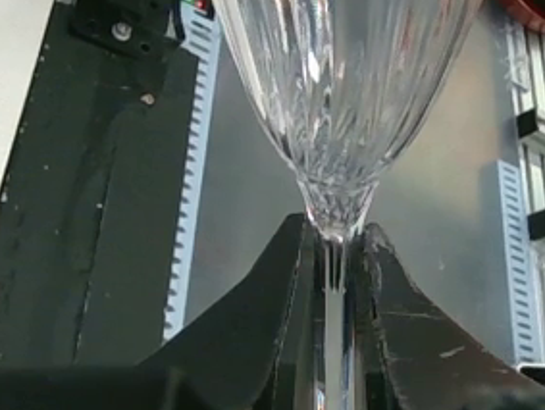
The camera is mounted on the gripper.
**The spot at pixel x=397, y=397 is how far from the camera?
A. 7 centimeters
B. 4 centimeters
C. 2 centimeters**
A. 7 centimeters

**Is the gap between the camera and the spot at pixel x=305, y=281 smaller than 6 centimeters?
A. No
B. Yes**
A. No

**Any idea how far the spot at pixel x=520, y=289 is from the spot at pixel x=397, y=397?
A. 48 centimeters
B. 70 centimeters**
B. 70 centimeters

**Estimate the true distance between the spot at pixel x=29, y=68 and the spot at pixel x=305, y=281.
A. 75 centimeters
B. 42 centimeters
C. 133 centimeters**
B. 42 centimeters

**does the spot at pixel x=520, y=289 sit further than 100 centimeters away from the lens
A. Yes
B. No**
B. No

